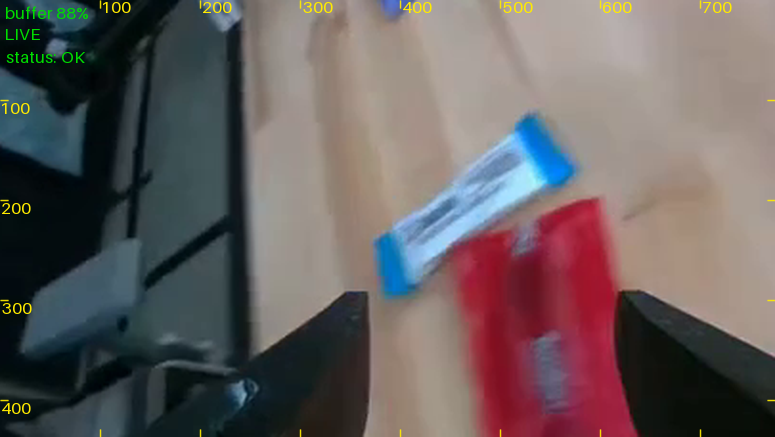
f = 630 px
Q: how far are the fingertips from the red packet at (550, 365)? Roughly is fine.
roughly 4 inches
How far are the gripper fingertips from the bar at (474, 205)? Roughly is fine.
roughly 6 inches
